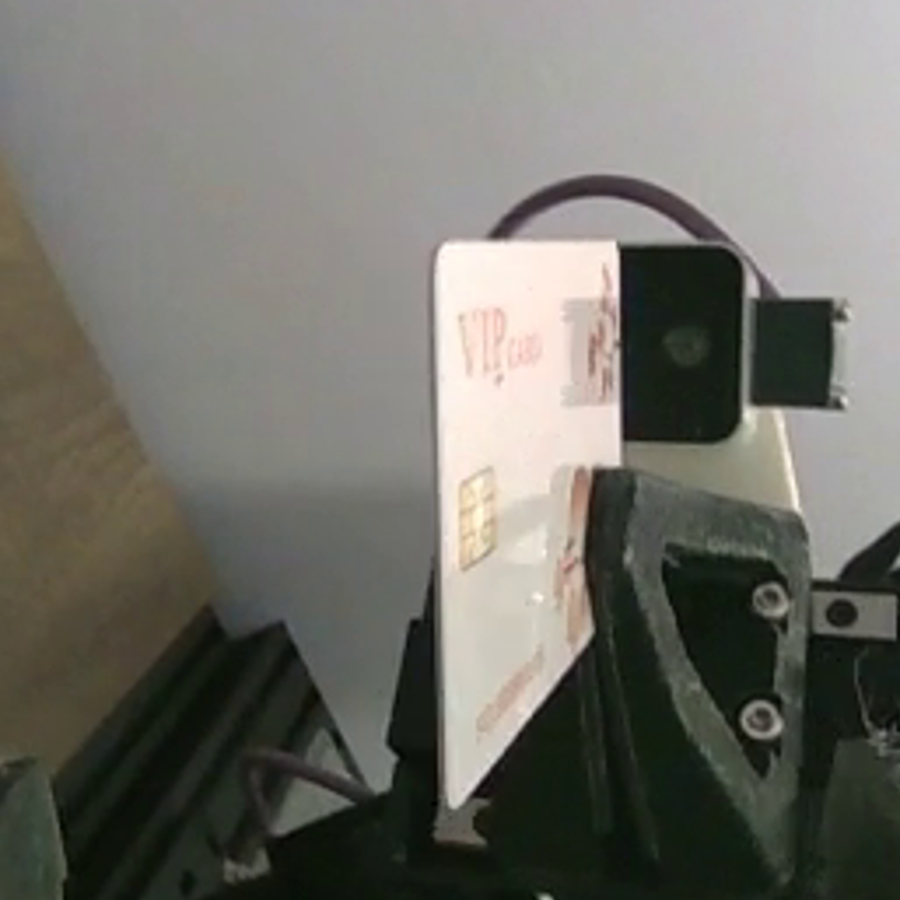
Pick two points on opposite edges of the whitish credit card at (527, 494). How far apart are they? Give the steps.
Actual span ≈ 5.3 cm
Opposite edges: (527, 243), (527, 719)
Span in the image = 719 − 243 = 476 px
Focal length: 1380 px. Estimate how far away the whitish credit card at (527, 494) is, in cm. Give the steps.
Depth = focal length × actual span ÷ span in the image = 1380 × 5.3 ÷ 476 = 15.4 cm
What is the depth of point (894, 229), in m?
0.725
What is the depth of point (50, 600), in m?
0.574
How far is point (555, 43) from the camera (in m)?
0.735
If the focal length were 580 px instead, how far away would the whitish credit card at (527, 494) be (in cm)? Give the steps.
Depth = focal length × actual span ÷ span in the image = 580 × 5.3 ÷ 476 = 6.5 cm
